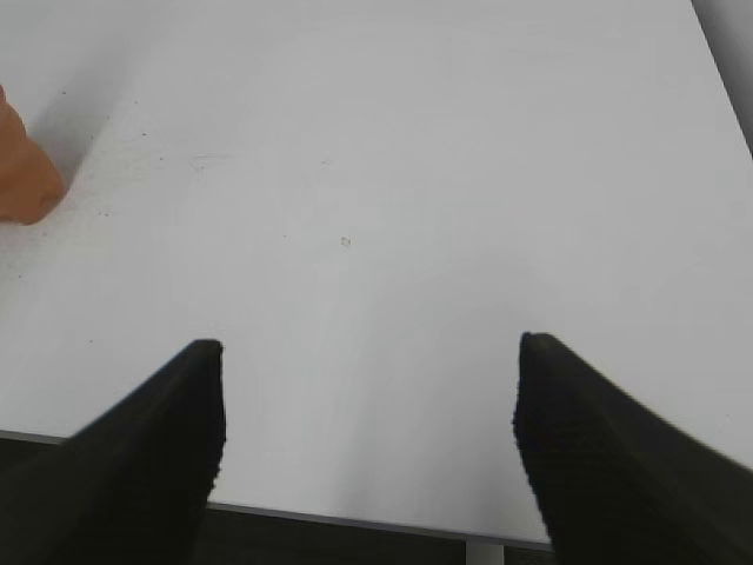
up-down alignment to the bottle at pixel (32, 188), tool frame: down by 48 mm
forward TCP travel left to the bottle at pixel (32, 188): 293 mm
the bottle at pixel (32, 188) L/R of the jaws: left
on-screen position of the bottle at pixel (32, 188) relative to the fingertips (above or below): above
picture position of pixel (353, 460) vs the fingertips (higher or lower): lower
